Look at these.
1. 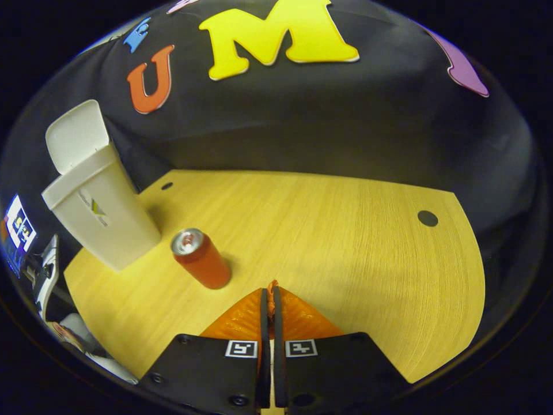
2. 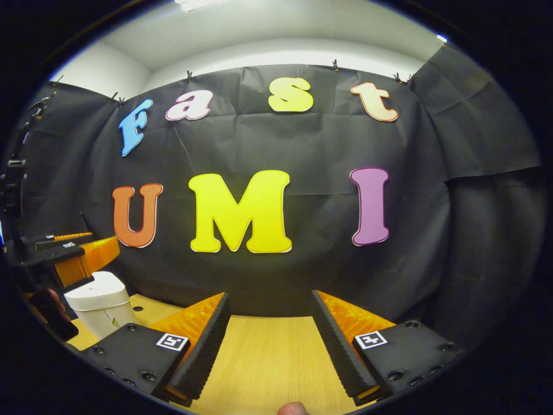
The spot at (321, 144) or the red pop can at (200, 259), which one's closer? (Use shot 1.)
the red pop can at (200, 259)
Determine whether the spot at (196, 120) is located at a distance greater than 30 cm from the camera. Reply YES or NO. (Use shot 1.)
YES
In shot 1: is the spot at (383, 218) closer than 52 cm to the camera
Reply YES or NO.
YES
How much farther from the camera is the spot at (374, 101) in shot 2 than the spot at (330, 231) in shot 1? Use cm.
34.8 cm
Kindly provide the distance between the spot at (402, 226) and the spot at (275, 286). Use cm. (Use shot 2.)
approximately 53.5 cm
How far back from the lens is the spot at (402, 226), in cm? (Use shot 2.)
approximately 57.8 cm
